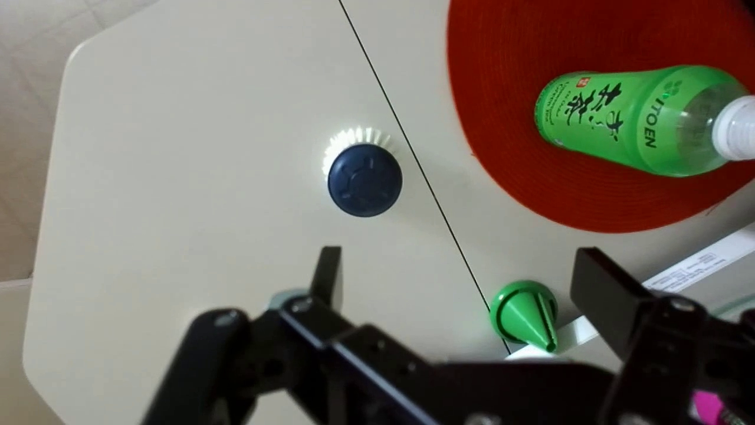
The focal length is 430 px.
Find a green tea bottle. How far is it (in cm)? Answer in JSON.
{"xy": [664, 120], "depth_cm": 23.9}
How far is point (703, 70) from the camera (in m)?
0.24
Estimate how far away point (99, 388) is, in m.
0.45
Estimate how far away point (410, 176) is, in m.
0.41
